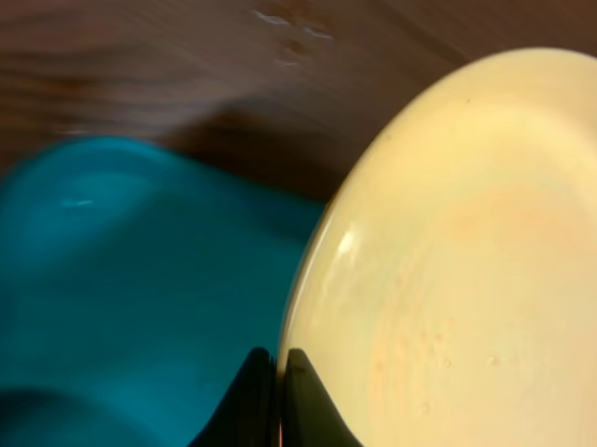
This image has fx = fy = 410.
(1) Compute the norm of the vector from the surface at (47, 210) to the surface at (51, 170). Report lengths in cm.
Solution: 2 cm
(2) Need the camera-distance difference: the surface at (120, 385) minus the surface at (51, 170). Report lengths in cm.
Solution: 3 cm
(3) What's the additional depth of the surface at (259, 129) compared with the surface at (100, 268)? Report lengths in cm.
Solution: 4 cm
